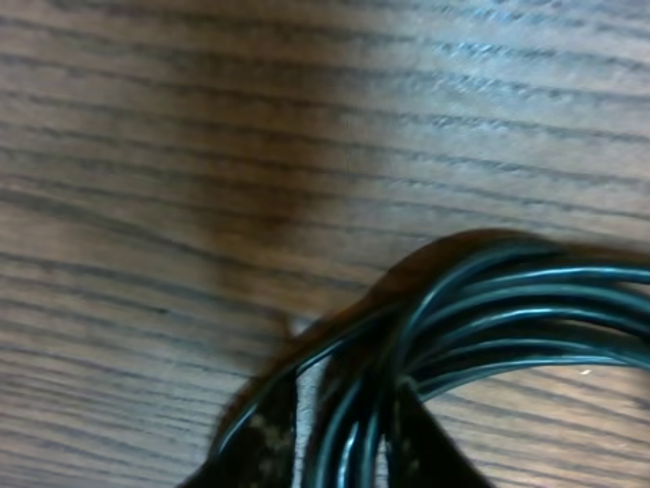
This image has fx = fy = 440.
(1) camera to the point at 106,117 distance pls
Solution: 0.080m.
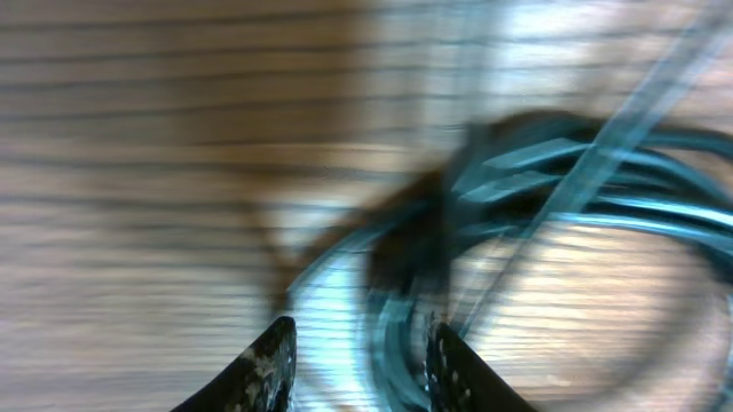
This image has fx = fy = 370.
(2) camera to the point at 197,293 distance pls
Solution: 0.100m.
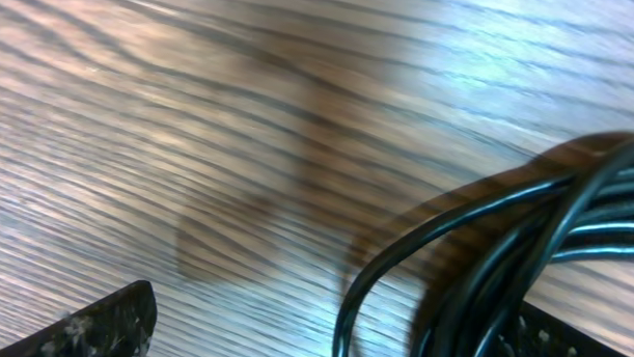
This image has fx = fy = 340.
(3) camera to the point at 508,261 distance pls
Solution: 0.086m.
